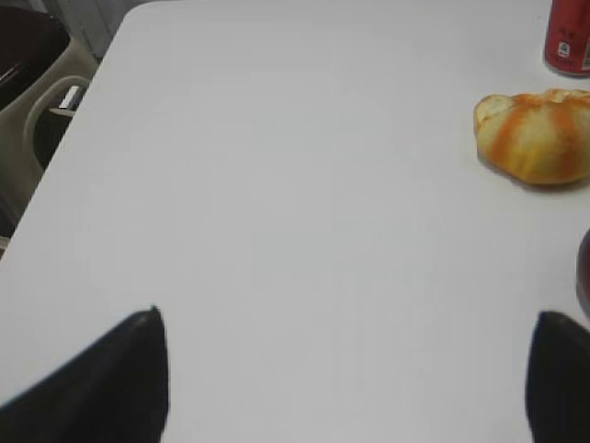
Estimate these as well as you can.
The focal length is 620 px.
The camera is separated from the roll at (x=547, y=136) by forty-one centimetres.
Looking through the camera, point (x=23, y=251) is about forty-seven centimetres away.
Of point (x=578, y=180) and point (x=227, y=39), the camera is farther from point (x=227, y=39).
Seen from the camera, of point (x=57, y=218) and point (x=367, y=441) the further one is point (x=57, y=218).
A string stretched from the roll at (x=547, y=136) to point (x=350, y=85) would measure nineteen centimetres.
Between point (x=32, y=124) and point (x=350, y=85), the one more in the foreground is point (x=350, y=85).
